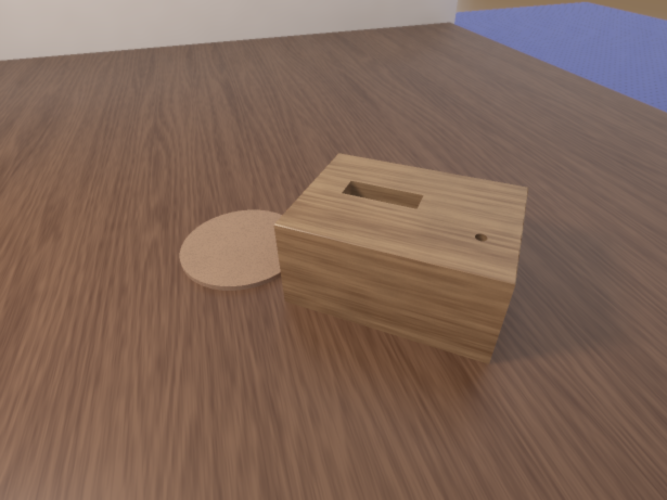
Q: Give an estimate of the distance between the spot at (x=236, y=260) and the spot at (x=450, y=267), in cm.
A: 16.3 centimetres.
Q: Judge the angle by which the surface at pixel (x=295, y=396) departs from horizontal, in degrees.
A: 0 degrees.
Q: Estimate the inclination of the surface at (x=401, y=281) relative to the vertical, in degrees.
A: 0 degrees.
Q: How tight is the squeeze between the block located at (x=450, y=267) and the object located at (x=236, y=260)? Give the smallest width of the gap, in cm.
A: 1.1 centimetres.
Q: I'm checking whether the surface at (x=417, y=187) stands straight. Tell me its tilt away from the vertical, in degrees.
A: 90 degrees.
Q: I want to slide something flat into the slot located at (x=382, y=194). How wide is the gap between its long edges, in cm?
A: 1.6 centimetres.
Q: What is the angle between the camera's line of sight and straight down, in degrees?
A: 50 degrees.
